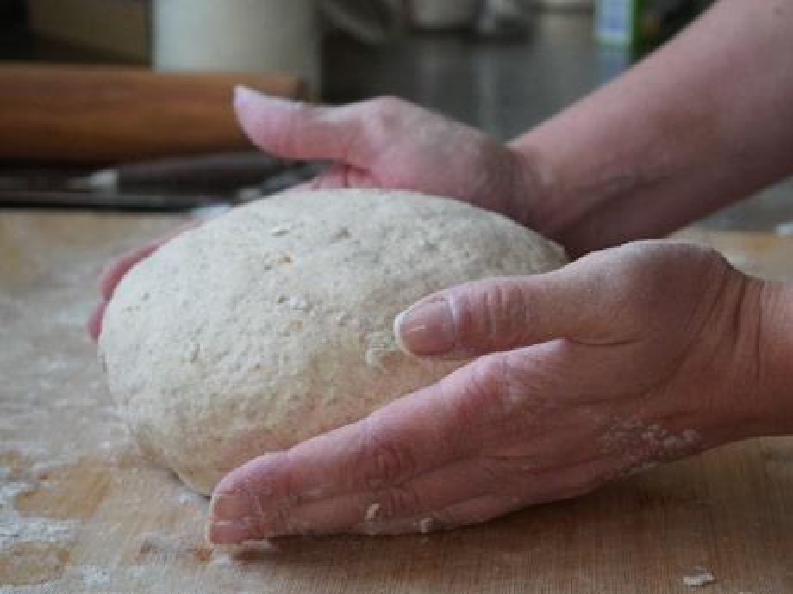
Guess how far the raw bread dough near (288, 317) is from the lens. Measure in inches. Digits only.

28.8

